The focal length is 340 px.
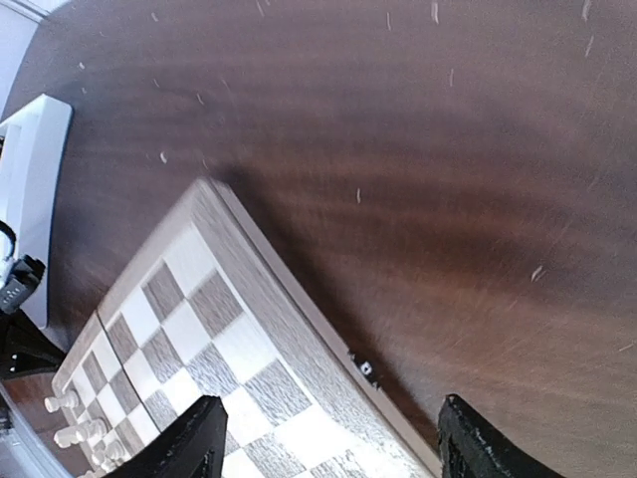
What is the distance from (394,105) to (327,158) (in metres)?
0.05

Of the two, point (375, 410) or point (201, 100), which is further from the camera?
point (201, 100)

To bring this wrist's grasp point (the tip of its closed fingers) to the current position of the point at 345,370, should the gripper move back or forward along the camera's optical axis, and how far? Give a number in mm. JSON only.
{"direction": "forward", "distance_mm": 66}

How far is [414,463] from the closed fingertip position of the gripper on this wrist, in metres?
0.09

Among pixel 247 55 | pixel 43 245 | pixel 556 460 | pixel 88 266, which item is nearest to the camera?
pixel 556 460

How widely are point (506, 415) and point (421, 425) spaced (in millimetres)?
49

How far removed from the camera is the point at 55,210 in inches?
11.78

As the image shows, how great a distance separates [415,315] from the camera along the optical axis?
173mm

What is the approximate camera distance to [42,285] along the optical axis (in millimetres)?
287

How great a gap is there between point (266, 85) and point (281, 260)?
122 mm

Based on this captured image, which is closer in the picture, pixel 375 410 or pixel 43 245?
pixel 375 410

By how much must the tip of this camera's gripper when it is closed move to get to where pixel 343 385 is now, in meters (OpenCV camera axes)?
(0.009, 0.020, 0.065)

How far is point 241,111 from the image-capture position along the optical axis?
0.725 ft

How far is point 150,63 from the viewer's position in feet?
0.87

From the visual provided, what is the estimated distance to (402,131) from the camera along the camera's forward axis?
18.4 cm

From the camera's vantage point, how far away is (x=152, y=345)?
198mm

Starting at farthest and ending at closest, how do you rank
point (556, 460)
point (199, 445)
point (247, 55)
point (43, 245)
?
point (43, 245) > point (247, 55) > point (556, 460) > point (199, 445)

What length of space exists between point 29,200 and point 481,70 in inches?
16.88

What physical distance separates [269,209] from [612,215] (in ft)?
0.67

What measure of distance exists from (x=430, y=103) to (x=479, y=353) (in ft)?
0.47

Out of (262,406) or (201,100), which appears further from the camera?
(201,100)

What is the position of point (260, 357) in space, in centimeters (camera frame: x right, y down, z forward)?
(-3.4, 6.5, 17.2)

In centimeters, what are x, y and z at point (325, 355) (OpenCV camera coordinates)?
(0.1, 5.9, 16.1)

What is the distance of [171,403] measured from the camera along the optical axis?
0.19m

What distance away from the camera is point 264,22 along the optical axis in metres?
0.23

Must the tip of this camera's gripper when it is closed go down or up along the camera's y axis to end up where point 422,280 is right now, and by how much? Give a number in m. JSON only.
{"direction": "up", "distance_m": 0.031}

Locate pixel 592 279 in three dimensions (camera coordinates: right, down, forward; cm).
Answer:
(14.6, 2.3, 14.2)
